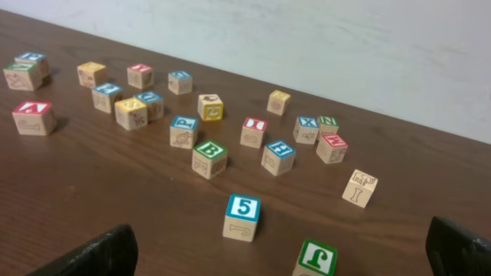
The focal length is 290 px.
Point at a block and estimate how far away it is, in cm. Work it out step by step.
Location: (316, 263)
Edges: (296, 261), (333, 275)
Span in the image = sqrt((333 - 296)**2 + (275 - 261)**2) = 40 px
Real span ~ 3.1 cm
Distance from the camera = focal length * real span / span in the image = 290 * 3.1 / 40 = 22.5 cm
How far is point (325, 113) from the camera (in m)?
0.546
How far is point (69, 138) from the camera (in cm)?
35.1
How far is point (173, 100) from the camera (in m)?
0.475
